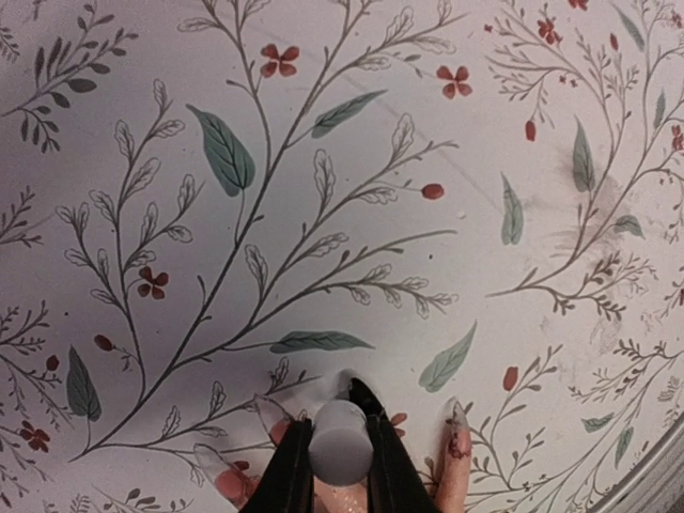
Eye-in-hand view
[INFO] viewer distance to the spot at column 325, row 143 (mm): 115
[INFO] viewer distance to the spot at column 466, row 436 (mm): 127
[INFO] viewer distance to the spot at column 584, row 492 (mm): 155
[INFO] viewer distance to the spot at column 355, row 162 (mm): 117
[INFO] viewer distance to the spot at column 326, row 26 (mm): 110
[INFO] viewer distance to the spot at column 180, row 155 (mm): 110
